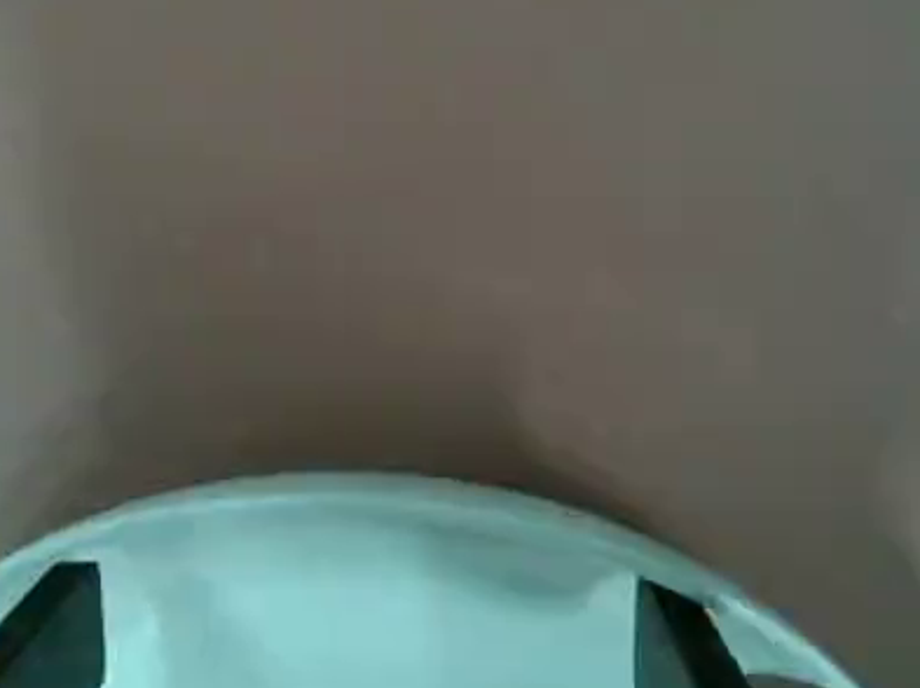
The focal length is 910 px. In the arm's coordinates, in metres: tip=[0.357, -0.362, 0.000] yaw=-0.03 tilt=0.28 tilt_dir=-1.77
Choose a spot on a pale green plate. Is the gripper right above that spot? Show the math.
Pale green plate: pixel (361, 588)
Going straight down, the gripper lands at: (375, 578)
Gap right in the image ≈ -0.001 m
Gap up in the image ≈ 0.001 m
Image right, in the arm's axes = (cos(yaw), sin(yaw)) = (cos(-0.03), sin(-0.03)) = (1.000, -0.030)
Image up, in the arm's axes = (-sin(yaw), cos(yaw)) = (0.030, 1.000)
Move = gap right × image right + gap up × image up = -0.001 × (1.000, -0.030) + 0.001 × (0.030, 1.000) = (-0.001, 0.001) m
New position = tip + move = (0.357, -0.362) + (-0.001, 0.001) = (0.356, -0.361) m
Distance to move = √((-0.001)² + 0.001²) = 0.001 m
Lined up (within 0.02 m)? 0.001 < 0.02, so yes
